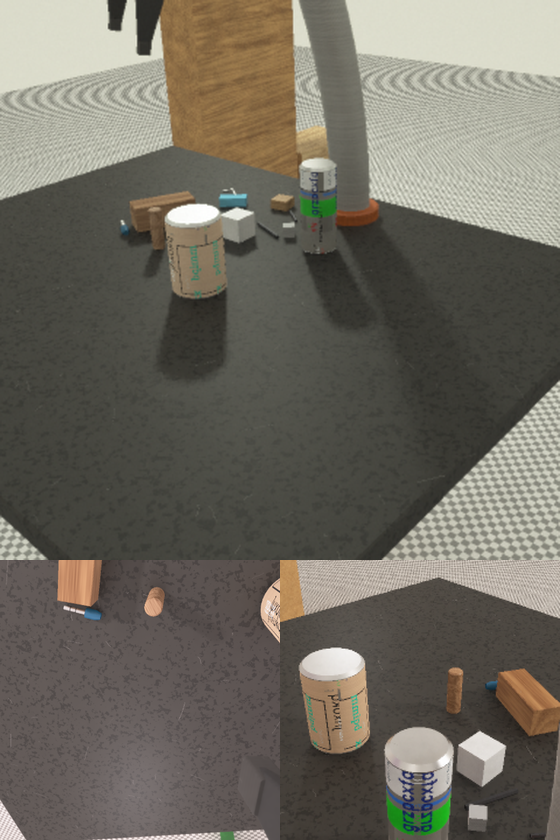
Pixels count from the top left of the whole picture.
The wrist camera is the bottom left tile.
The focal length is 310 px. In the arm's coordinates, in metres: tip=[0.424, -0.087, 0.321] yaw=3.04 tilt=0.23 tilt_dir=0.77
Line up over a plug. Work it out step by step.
Plug: pixel (85, 612)
Where the gripper would land: (153, 615)
Gap right in the image ≈ -0.088 m
Gap up in the image ≈ -0.015 m
Image right, in the arm's axes = (cos(yaw), sin(yaw)) = (cos(3.04), sin(3.04)) = (-0.995, 0.101)
Image up, in the arm's axes = (-sin(yaw), cos(yaw)) = (-0.101, -0.995)
Move = gap right × image right + gap up × image up = -0.088 × (-0.995, 0.101) + (-0.015) × (-0.101, -0.995) = (0.089, 0.006) m
Target = tip + move = (0.424, -0.087) + (0.089, 0.006) = (0.513, -0.081) m
Length of the move = √(0.089² + 0.006²) = 0.089 m
Lined up already (within 0.02 m)? 0.089 ≥ 0.02, so no
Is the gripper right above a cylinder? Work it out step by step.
Cylinder: pixel (154, 601)
Where the gripper would land: (153, 615)
Gap right in the image ≈ 0.002 m
Gap up in the image ≈ 0.014 m
Image right, in the arm's axes = (cos(yaw), sin(yaw)) = (cos(3.04), sin(3.04)) = (-0.995, 0.101)
Image up, in the arm's axes = (-sin(yaw), cos(yaw)) = (-0.101, -0.995)
Move = gap right × image right + gap up × image up = 0.002 × (-0.995, 0.101) + 0.014 × (-0.101, -0.995) = (-0.003, -0.014) m
Target = tip + move = (0.424, -0.087) + (-0.003, -0.014) = (0.421, -0.101) m
Length of the move = √((-0.003)² + (-0.014)²) = 0.014 m
Lined up (within 0.02 m)? 0.014 < 0.02, so yes
